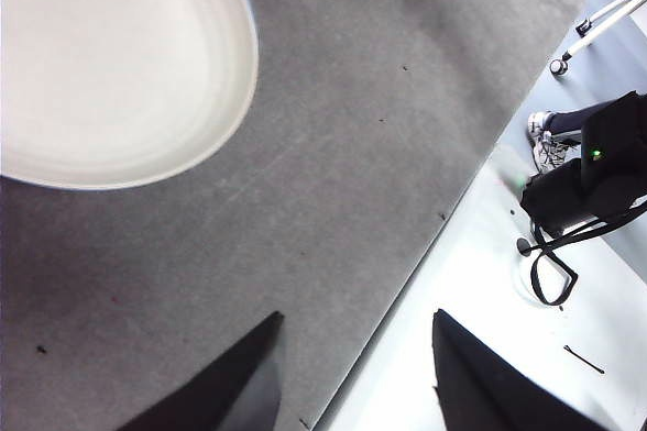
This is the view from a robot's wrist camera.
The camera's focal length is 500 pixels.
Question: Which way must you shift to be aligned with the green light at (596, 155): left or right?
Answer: right

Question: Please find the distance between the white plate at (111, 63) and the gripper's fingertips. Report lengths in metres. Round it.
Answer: 0.25 meters

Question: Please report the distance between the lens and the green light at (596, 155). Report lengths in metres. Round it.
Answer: 0.48 meters

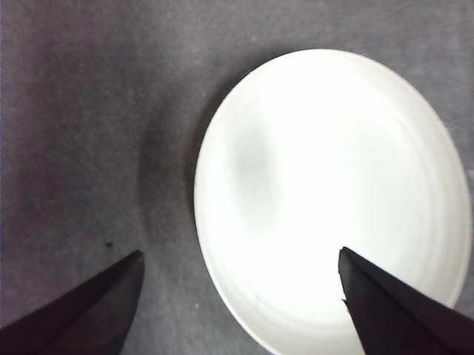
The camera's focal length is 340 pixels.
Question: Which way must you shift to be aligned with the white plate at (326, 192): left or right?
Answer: right

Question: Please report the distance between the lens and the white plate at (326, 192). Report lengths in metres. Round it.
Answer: 0.24 meters

